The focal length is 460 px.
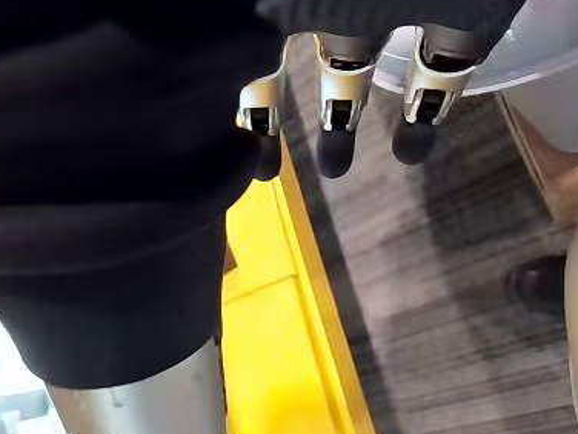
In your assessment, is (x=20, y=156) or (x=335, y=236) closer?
(x=20, y=156)

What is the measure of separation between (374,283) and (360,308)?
42 millimetres

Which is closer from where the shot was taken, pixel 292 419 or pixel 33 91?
pixel 33 91

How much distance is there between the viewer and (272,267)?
502mm

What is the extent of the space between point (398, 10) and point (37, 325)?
0.219 feet

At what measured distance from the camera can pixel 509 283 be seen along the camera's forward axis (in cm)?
57.3

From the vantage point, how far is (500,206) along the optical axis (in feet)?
1.95

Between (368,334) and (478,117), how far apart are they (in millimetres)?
321

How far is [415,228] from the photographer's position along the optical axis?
2.113ft

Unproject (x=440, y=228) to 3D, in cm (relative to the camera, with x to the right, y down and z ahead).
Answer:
(20.2, 1.7, 62.6)

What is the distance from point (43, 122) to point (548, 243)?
61.3 cm

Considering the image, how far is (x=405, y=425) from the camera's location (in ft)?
1.99

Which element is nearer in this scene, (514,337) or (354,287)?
(514,337)

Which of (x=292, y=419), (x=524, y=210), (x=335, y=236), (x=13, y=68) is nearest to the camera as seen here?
(x=13, y=68)

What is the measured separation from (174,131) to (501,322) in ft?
1.99

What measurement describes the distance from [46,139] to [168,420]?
38 mm

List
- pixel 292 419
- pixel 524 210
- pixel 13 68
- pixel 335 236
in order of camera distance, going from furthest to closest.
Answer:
pixel 335 236 → pixel 524 210 → pixel 292 419 → pixel 13 68

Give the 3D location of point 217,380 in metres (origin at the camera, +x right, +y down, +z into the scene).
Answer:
(-0.010, 0.024, 0.065)

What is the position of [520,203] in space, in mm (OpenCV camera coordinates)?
(282, -14, 582)

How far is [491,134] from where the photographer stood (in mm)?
613

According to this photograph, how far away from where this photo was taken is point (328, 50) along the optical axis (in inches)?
5.61

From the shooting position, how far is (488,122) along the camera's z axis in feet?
2.02

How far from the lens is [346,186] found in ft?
2.32
